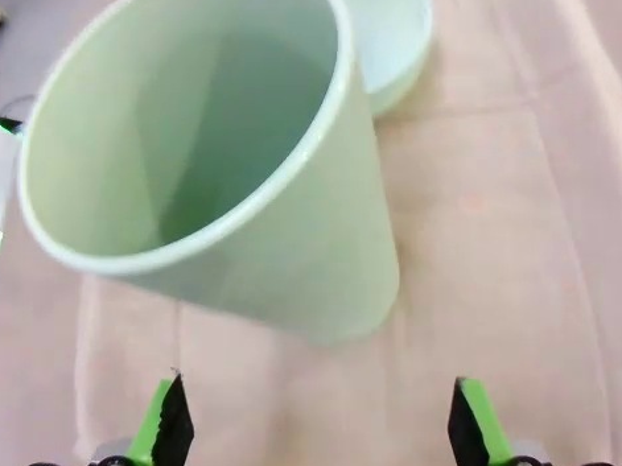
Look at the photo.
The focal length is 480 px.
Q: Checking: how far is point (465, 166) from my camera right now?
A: 0.232 m
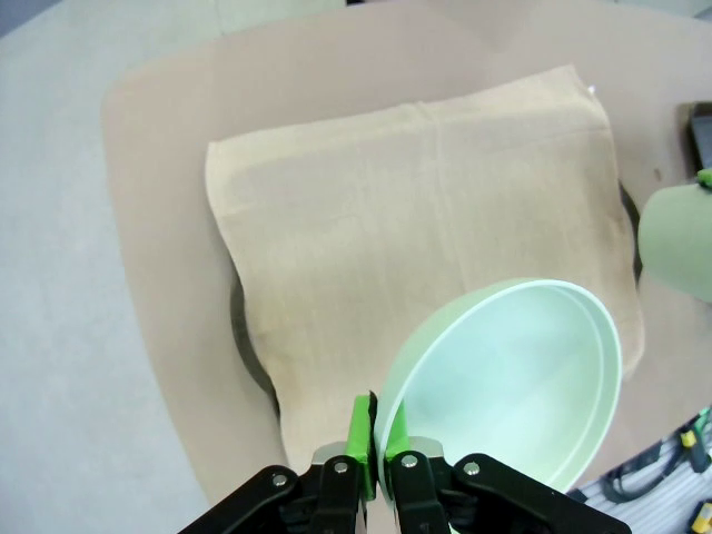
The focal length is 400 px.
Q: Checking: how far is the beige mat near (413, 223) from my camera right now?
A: 0.372 m
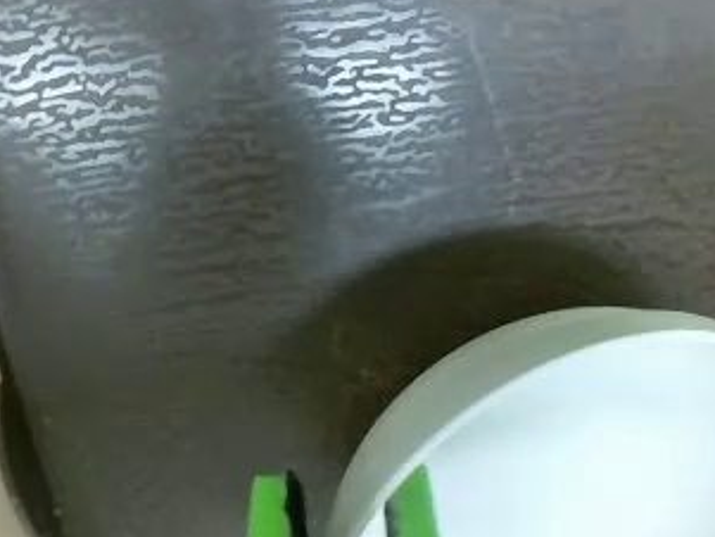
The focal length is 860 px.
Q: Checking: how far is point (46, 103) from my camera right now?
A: 0.153 m
